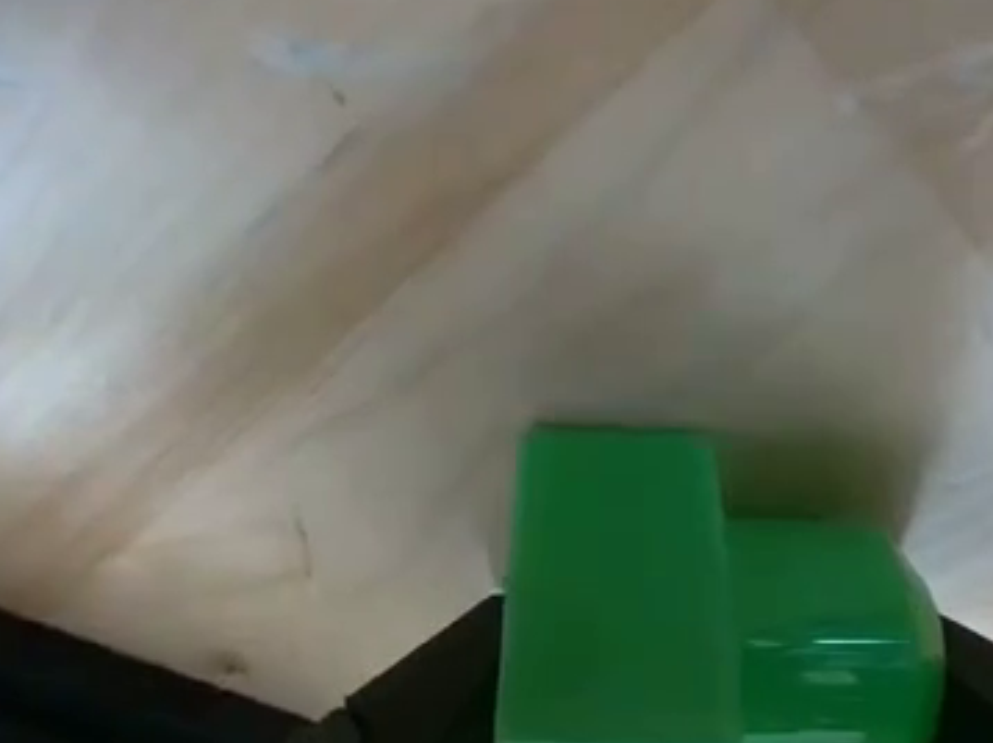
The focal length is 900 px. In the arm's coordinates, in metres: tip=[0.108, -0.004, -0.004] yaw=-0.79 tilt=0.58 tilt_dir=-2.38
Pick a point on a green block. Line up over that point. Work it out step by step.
Green block: at (714, 661)
Spot straight below the gripper: (689, 620)
Error right in the picture ≈ -0.001 m
Error up in the picture ≈ 0.032 m (measured parallel to the ground, though from here the point appears below the landing spot)
Picture right, in the arm's axes = (cos(yaw), sin(yaw)) = (cos(-0.79), sin(-0.79)) = (0.704, -0.710)
Picture up, in the arm's axes = (-sin(yaw), cos(yaw)) = (0.710, 0.704)
Move = error right * picture right + error up * picture up = -0.001 * (0.704, -0.710) + 0.032 * (0.710, 0.704) = (0.022, 0.023) m
Target = tip + move = (0.108, -0.004) + (0.022, 0.023) = (0.130, 0.019) m
Distance to move = sqrt(0.022^2 + 0.023^2) = 0.032 m
Lined up already (within 0.02 m)? 0.032 >= 0.02, so no
